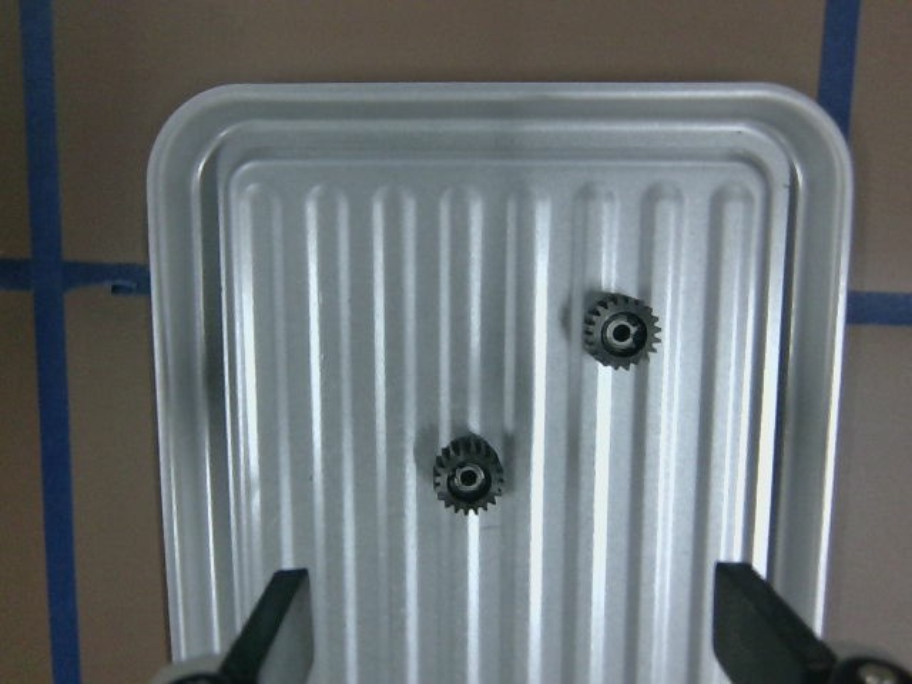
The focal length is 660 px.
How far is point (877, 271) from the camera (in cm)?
19.5
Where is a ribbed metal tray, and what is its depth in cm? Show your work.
Location: (200, 356)
Endpoints: (156, 384), (840, 384)
Span in the image = 840 - 156 = 684 px
Real span ≈ 20.4 cm
Depth = focal length × real span / span in the image = 660 × 20.4 / 684 = 19.7 cm
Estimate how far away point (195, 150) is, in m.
0.200
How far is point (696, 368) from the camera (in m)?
0.201
